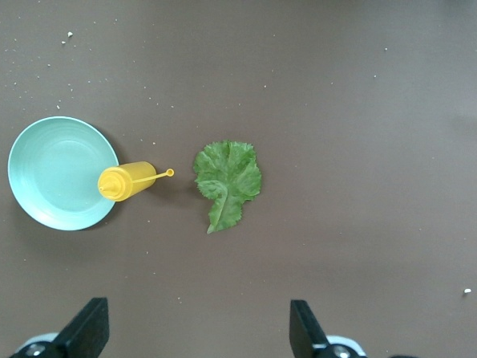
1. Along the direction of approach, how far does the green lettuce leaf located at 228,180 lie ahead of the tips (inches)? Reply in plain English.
To be level with the green lettuce leaf located at 228,180, the gripper must still advance 15 inches.
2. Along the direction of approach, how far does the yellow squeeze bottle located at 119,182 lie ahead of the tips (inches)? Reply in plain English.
To be level with the yellow squeeze bottle located at 119,182, the gripper must still advance 10 inches.
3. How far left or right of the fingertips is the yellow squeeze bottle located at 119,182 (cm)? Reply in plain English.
For the fingers to line up with the yellow squeeze bottle located at 119,182, the hand should shift 12 centimeters left.
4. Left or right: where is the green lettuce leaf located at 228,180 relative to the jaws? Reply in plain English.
From the hand's current position, the green lettuce leaf located at 228,180 is to the right.
